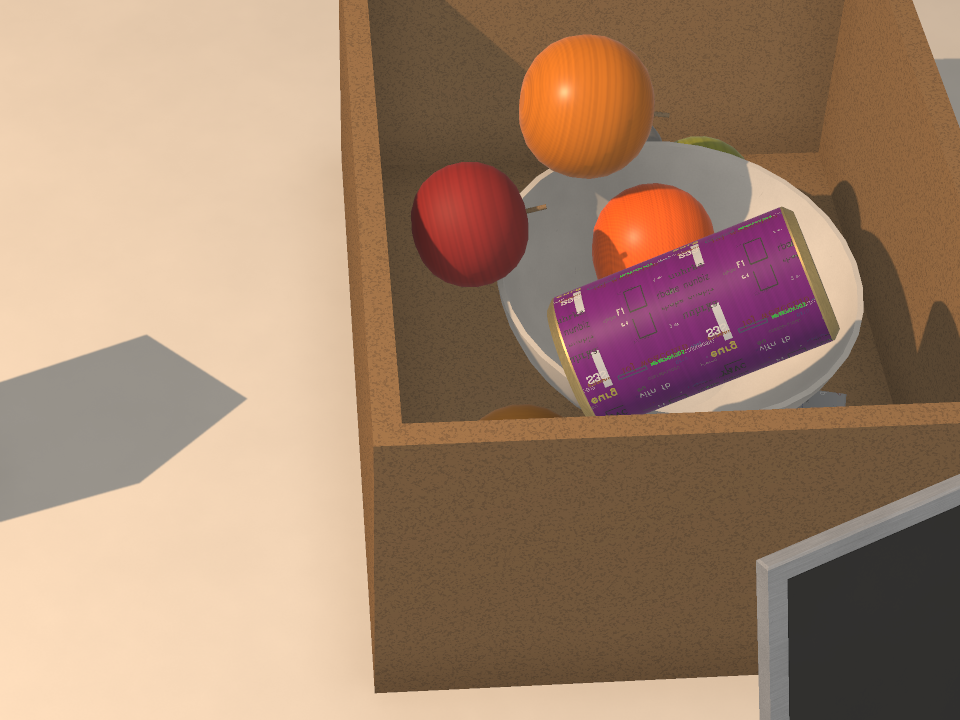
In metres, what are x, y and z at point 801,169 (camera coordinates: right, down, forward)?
(0.192, -0.114, 1.364)

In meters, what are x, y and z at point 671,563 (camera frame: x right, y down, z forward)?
(0.087, 0.092, 1.031)

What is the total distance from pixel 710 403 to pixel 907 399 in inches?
4.23

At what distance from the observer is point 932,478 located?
3.298 ft

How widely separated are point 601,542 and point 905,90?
0.319 metres

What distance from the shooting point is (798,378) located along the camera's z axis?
1162 millimetres

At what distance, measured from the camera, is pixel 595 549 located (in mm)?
1020

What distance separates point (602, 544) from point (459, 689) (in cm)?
11.8

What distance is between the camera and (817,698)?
921 mm

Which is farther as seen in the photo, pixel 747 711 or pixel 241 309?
pixel 241 309

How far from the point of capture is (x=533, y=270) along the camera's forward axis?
1.187 m

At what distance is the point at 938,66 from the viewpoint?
56.95 inches

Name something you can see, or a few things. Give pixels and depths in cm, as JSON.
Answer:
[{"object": "can", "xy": [692, 318], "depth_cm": 102.2}]

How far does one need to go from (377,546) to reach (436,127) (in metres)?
0.398

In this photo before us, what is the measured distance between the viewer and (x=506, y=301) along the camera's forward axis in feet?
3.682

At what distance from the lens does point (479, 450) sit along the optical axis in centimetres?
96.8

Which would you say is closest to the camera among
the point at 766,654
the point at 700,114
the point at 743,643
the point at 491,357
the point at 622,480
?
the point at 766,654
